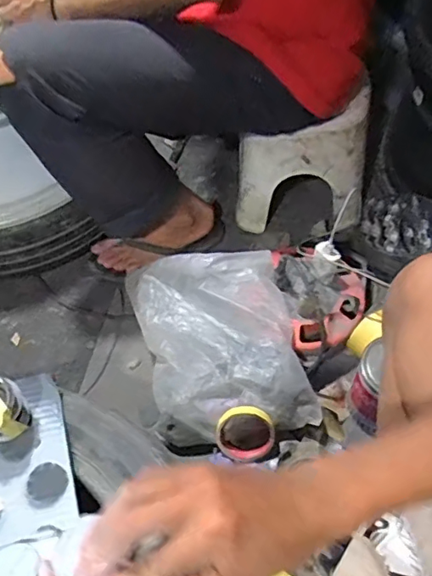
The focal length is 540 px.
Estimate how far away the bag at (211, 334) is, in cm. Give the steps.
Endpoints: (165, 258), (211, 442)
True size ≈ 29.7 cm
Apparent size = √((211 − 165)² + (442 − 258)²) = 190 px
Distance = focal length × true size / apparent size = 540 × 29.7 / 190 = 84.4 cm
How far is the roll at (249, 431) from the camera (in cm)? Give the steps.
Endpoints: (215, 434), (276, 434)
True size ≈ 9.0 cm
Apparent size = 276 − 215 = 61 px
Distance = focal length × true size / apparent size = 540 × 9.0 / 61 = 79.7 cm
